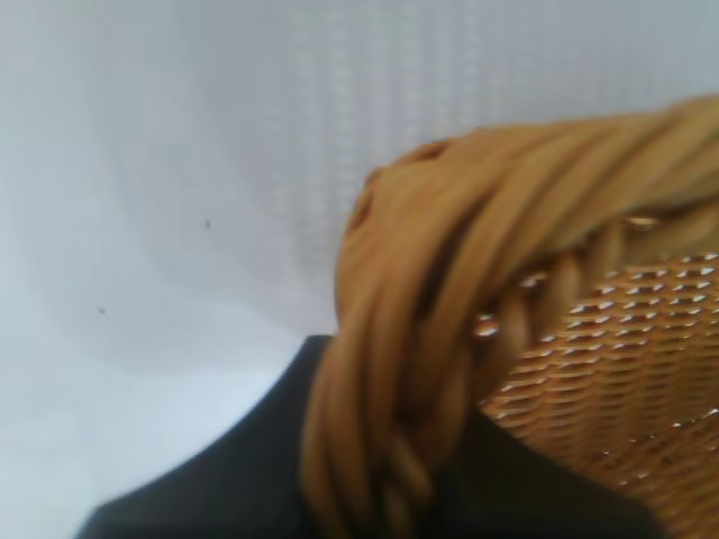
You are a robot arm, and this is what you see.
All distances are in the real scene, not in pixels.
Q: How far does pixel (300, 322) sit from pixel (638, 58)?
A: About 17.0 centimetres.
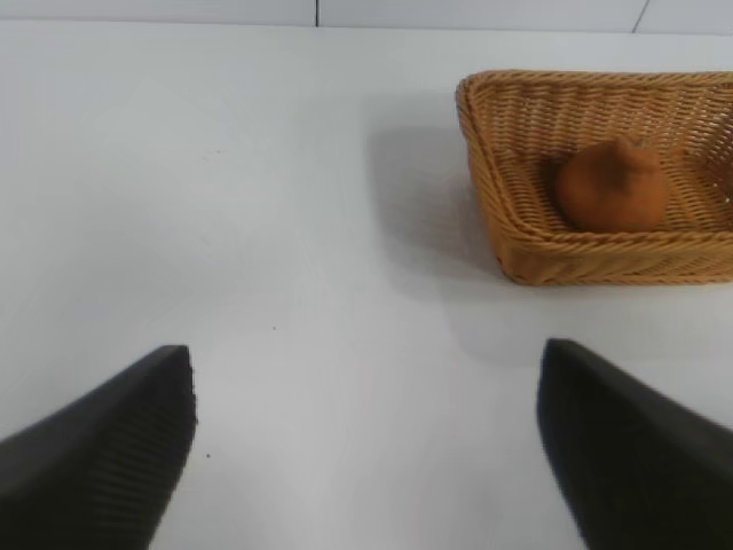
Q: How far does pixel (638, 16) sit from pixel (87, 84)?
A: About 59.8 centimetres.
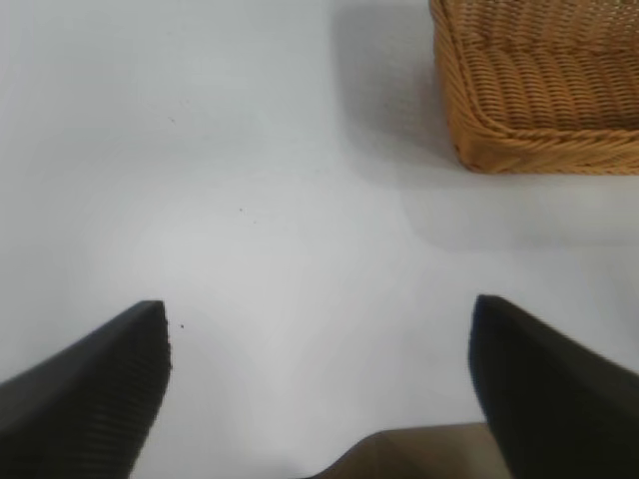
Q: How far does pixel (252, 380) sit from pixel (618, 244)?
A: About 29.0 centimetres.
